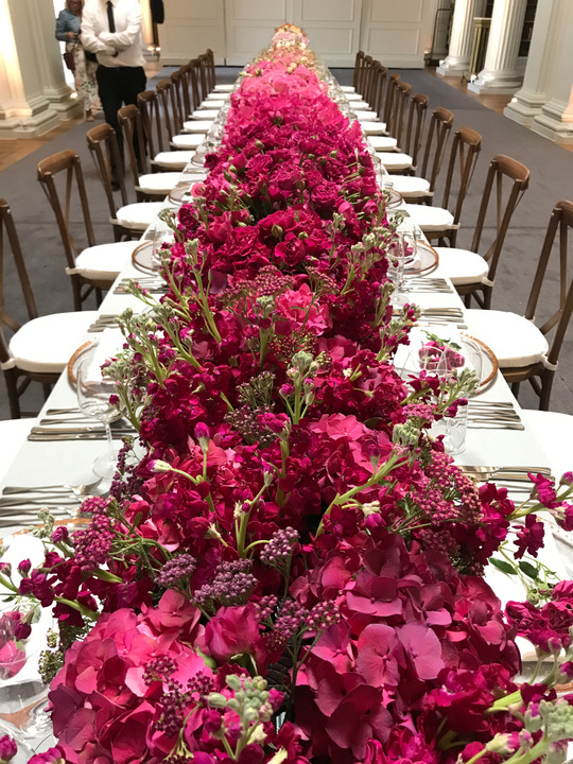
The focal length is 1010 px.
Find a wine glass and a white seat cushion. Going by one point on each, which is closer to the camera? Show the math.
Wine glass: at (98, 406), depth: about 158.4 cm
White seat cushion: at (50, 341), depth: about 230.0 cm
Compare the depths: 158.4 < 230.0
Closer to the camera: wine glass
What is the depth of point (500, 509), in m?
1.122
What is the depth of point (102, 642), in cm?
104.7
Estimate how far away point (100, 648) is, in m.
1.047
